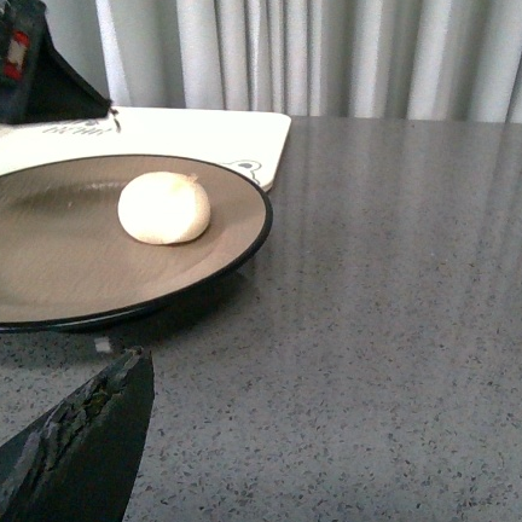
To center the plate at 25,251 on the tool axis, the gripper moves 18.7 cm to the left and 8.5 cm down.
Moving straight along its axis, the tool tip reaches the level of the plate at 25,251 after 19.6 cm.
